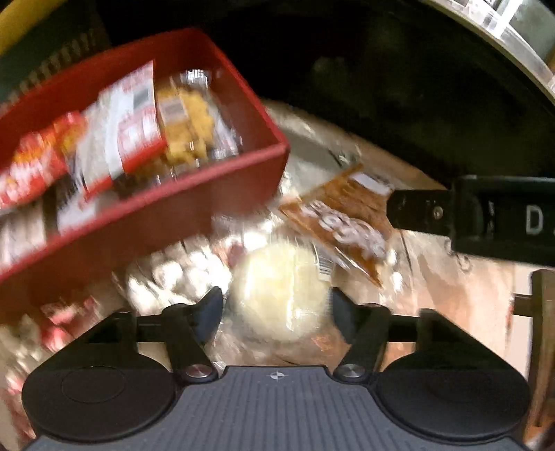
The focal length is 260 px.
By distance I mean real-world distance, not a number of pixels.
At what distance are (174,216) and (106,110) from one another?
110 mm

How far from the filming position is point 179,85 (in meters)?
0.170

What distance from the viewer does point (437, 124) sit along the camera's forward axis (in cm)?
17.5

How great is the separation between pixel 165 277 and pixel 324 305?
0.357ft

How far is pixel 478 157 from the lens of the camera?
6.89 inches

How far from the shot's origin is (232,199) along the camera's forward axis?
153 mm

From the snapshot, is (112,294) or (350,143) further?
(350,143)

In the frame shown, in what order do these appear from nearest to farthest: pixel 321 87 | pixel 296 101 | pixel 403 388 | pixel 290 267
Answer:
pixel 403 388 < pixel 290 267 < pixel 321 87 < pixel 296 101

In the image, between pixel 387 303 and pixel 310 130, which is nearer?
pixel 387 303

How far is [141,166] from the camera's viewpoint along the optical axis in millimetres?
128

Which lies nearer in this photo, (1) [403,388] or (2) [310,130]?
(1) [403,388]

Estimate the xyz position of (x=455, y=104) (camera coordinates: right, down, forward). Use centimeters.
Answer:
(13.7, -10.1, 14.6)

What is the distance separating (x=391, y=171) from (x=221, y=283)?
193 millimetres

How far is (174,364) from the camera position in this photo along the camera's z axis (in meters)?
0.063

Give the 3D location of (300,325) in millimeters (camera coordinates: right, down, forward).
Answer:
(11, 45, 124)

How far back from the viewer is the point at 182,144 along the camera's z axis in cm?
14.9

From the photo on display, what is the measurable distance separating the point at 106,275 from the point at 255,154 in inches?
5.17

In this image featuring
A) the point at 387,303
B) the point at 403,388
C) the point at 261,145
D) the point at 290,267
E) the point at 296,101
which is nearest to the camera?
the point at 403,388

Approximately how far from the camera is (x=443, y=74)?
13.0 centimetres

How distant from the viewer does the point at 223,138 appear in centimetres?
16.8

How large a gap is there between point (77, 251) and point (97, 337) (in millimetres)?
65

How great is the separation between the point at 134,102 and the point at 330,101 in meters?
0.169

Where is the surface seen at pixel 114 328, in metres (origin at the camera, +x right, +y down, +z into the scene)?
(-0.059, 0.034, 0.077)
